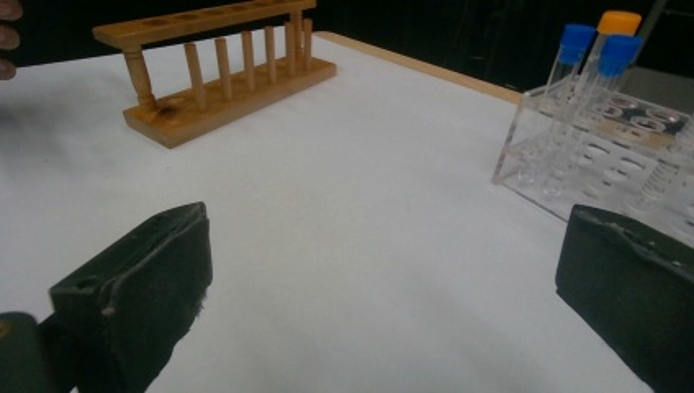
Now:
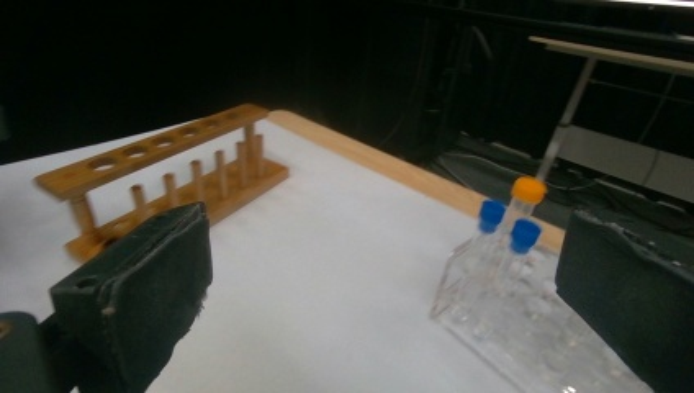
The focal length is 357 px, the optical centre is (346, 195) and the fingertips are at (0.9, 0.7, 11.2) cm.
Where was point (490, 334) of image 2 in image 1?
[562, 191]
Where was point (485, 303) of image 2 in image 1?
[561, 149]
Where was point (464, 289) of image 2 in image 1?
[536, 139]
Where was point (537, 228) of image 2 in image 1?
[634, 44]
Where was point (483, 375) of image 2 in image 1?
[555, 227]
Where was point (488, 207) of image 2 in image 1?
[574, 30]
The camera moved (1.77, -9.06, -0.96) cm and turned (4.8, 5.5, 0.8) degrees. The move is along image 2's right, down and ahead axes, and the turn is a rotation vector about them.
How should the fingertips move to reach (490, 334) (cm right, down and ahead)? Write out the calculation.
Same point in image 1: (562, 191)
Lens distortion: small
Corrected for the turn = (562, 191) rotated by (-4.8, -5.5, -0.8) degrees = (518, 218)
Shift in y = 218 − 334 = -116 px
Pixels from centre = 218 − 195 = 23 px
Depth = (focal length × move down − pixels from centre × move ahead) / shift = (357 × (-9.06) − 23 × (-0.96)) / (-116) = (-3234.42 − (-22.08)) / (-116) = -3212.34 / (-116) = 27.7 cm
Right of the camera ≈ 11.3 cm
Down from the camera ≈ 10.9 cm
From the fingertips = (right, down, depth) − fingertips = (11.3, 10.9, 27.7) − (0.9, 0.7, 11.2) = (10.4, 10.2, 16.5) cm
Would the fingertips close on that exact spot? no
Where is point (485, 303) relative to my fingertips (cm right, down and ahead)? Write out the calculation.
Same point in image 1: (561, 149)
Lens distortion: small
Corrected for the turn = (561, 149) rotated by (-4.8, -5.5, -0.8) degrees = (515, 178)
Shift in y = 178 − 303 = -125 px
Pixels from centre = 178 − 195 = -17 px
Depth = (focal length × move down − pixels from centre × move ahead) / shift = (357 × (-9.06) − (-17) × (-0.96)) / (-125) = (-3234.42 − 16.32) / (-125) = -3250.74 / (-125) = 26.0 cm
Right of the camera = (x − centre x) × depth / focal length = (485 − 346) × 26.0 / 357 = 10.1 cm
Down from the camera = (y − centre y) × depth / focal length = (303 − 195) × 26.0 / 357 = 7.9 cm
From the fingertips = (right, down, depth) − fingertips = (10.1, 7.9, 26.0) − (0.9, 0.7, 11.2) = (9.2, 7.2, 14.8) cm
Would the fingertips close on that exact spot? no
